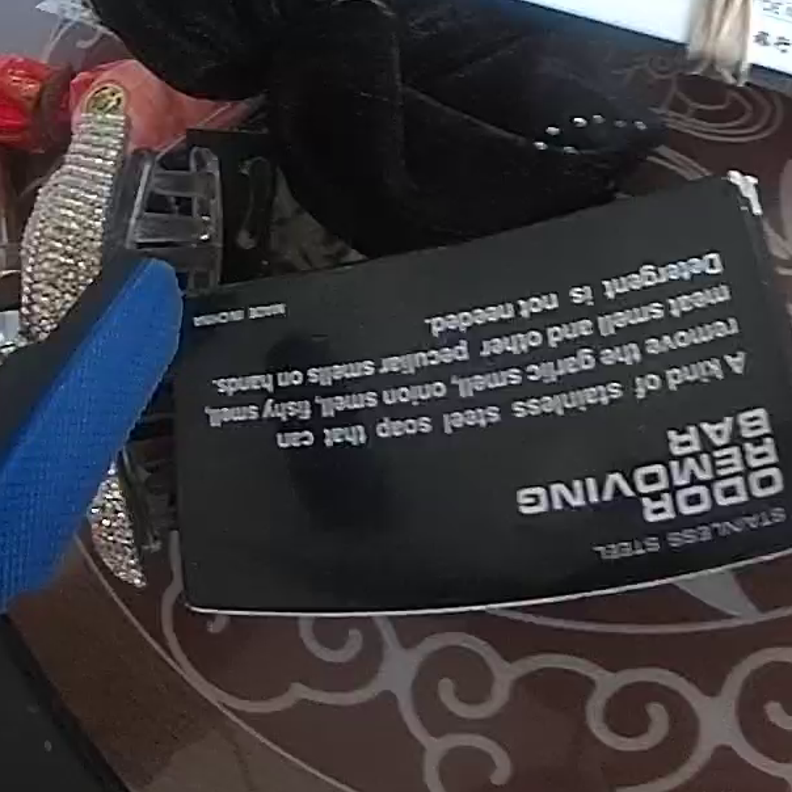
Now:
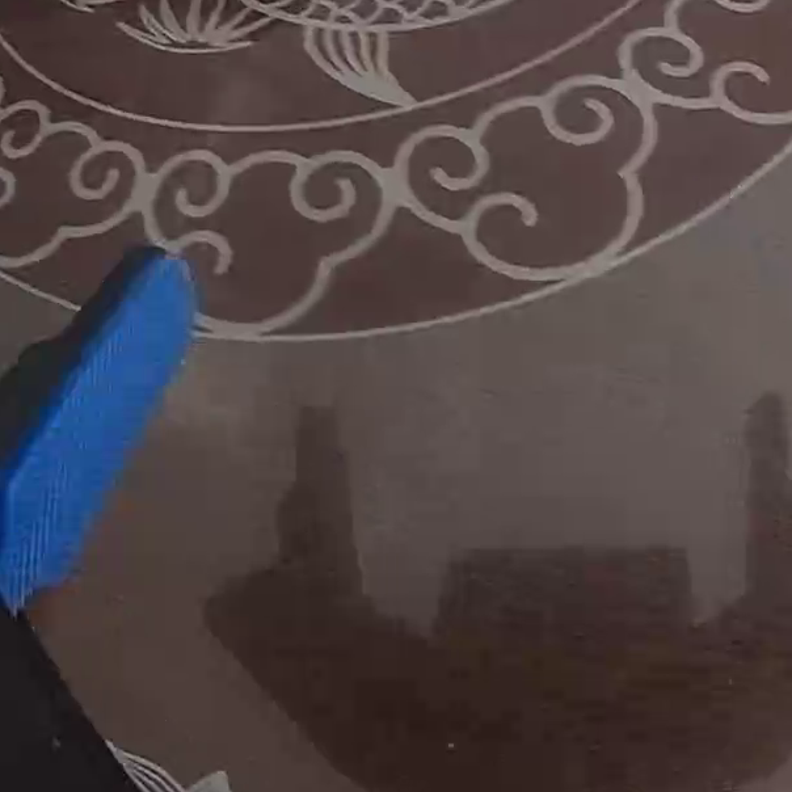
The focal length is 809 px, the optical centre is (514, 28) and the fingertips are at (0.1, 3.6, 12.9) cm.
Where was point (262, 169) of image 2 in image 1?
[551, 676]
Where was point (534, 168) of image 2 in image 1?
out of view
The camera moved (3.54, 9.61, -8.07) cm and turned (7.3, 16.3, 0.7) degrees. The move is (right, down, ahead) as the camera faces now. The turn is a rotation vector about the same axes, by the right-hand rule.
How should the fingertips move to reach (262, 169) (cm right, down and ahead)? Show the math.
Match in image 1: (551, 676)
Lens distortion: too large to triangulate
Depth ≈ 17.1 cm
Right of the camera ≈ -5.6 cm
Down from the camera ≈ 3.1 cm
Offset = (right, down, depth) - fingertips = (-5.6, 3.1, 17.1) - (0.1, 3.6, 12.9) = (-5.7, -0.5, 4.2) cm
Between the fingers? no
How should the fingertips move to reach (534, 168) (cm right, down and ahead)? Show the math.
Match in image 1: out of view, so can't triangulate
Depth ≈ 16.9 cm
Right of the camera = (x - centre x) × depth / focal length = (534 - 514) × 16.9 / 809 = 0.4 cm
Down from the camera = (y - centre y) × depth / focal length = (168 - 28) × 16.9 / 809 = 2.9 cm
Offset = (right, down, depth) - fingertips = (0.4, 2.9, 16.9) - (0.1, 3.6, 12.9) = (0.3, -0.7, 4.0) cm
Between the fingers? no
